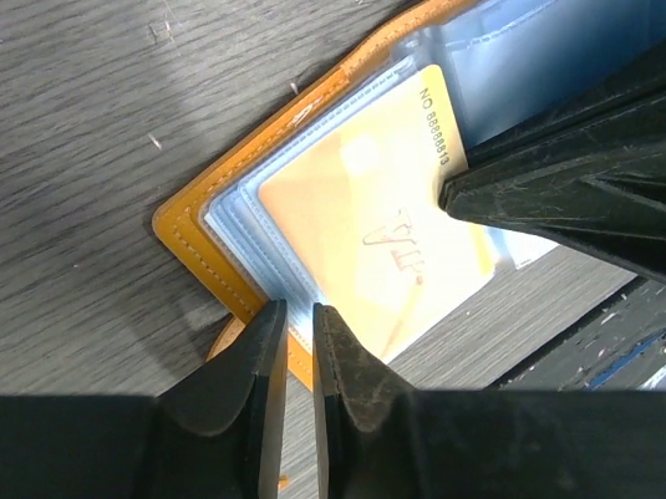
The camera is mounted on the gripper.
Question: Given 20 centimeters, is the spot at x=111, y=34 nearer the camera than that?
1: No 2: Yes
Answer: 2

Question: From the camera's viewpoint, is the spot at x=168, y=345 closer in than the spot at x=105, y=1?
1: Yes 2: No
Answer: 2

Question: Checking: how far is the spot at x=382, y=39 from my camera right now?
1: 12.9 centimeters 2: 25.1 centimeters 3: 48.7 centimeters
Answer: 1

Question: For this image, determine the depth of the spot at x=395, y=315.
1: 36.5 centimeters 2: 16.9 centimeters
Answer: 2

